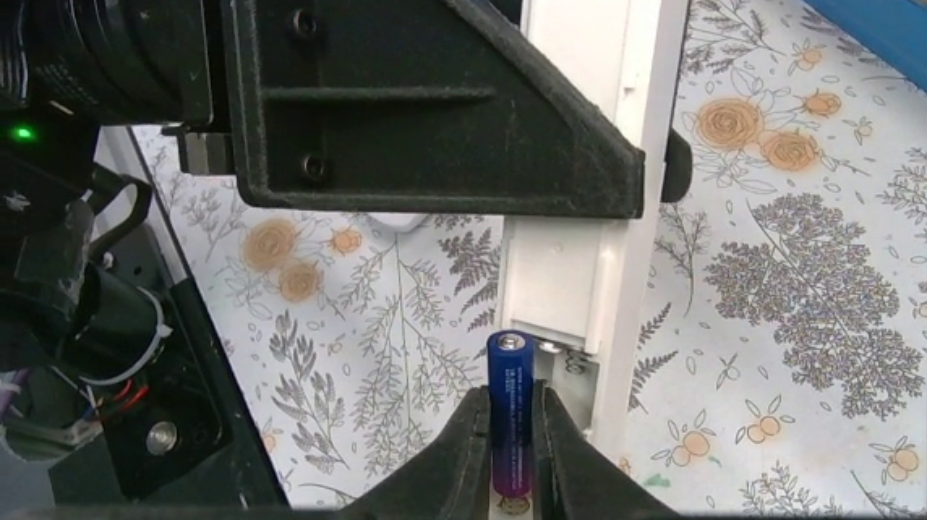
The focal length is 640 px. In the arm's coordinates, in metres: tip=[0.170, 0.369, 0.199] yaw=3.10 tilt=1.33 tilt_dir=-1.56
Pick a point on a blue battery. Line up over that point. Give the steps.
Blue battery: pixel (509, 347)
Going straight down, the gripper lands at: (513, 403)
Error right in the image ≈ 0.004 m
Error up in the image ≈ 0.006 m
Image right, in the arm's axes = (cos(yaw), sin(yaw)) = (cos(3.10), sin(3.10)) = (-0.999, 0.042)
Image up, in the arm's axes = (-sin(yaw), cos(yaw)) = (-0.042, -0.999)
Move = error right * image right + error up * image up = 0.004 * (-0.999, 0.042) + 0.006 * (-0.042, -0.999) = (-0.004, -0.006) m
New position = tip + move = (0.170, 0.369) + (-0.004, -0.006) = (0.166, 0.363) m
Length of the move = sqrt((-0.004)^2 + (-0.006)^2) = 0.007 m
Lined up already (within 0.02 m)? 0.007 < 0.02, so yes
